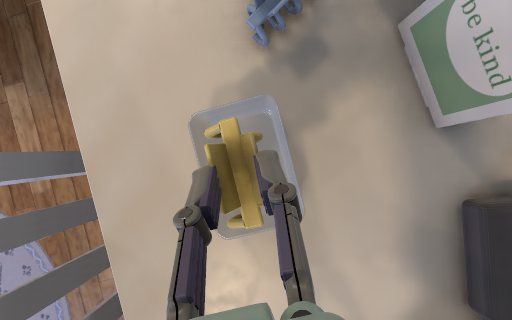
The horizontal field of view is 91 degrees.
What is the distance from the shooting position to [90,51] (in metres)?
0.25

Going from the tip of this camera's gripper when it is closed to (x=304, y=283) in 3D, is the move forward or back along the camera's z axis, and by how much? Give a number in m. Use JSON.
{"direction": "back", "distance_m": 0.057}

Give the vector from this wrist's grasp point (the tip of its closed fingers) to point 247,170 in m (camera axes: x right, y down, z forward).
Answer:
(0.004, -0.007, 0.023)

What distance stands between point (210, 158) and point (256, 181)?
28 millimetres

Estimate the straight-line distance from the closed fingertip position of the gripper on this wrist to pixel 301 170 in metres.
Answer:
0.12

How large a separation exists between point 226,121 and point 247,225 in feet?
0.21

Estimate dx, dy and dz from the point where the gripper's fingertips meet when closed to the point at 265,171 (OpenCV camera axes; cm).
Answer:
(1.3, -0.8, -1.1)

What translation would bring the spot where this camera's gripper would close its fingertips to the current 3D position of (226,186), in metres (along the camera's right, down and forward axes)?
(-0.008, 0.002, 0.015)

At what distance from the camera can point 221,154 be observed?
0.15 m

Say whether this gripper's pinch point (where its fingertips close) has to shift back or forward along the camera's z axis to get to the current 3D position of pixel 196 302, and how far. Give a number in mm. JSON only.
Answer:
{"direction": "back", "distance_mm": 51}

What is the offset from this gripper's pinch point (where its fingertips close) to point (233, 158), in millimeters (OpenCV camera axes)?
(-4, -14, 23)

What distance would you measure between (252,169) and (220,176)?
18 mm

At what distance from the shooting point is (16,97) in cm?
108.3

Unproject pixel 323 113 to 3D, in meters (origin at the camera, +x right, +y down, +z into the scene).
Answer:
(0.063, -0.043, 0.235)

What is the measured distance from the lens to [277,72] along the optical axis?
9.34 inches

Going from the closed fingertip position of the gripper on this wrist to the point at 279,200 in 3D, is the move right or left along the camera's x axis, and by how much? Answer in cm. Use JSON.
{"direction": "right", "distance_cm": 1.8}

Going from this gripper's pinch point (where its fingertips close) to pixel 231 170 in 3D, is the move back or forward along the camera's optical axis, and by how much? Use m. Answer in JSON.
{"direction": "forward", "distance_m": 0.023}

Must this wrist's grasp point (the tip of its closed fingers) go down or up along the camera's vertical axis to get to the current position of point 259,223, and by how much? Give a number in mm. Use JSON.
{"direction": "down", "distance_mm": 24}

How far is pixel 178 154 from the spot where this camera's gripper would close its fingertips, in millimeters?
134

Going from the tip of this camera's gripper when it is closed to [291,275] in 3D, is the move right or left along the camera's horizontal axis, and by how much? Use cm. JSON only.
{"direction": "right", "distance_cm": 1.9}
